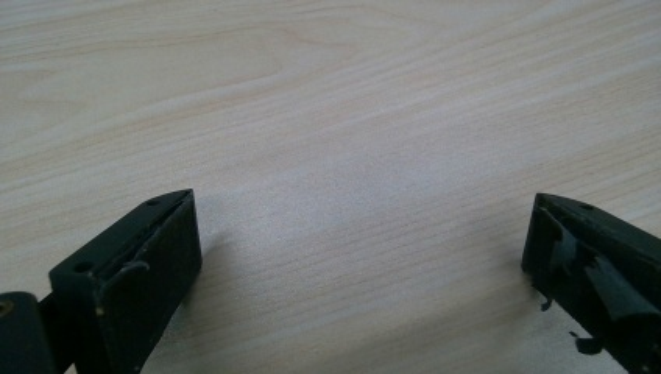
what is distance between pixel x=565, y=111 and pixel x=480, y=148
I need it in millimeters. approx. 37 mm
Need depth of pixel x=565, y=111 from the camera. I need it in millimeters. approx. 122 mm
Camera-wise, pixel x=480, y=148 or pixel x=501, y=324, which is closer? pixel x=501, y=324
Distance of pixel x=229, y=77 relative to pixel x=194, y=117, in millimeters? approx. 22 mm
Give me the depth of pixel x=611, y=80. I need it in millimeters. approx. 128 mm
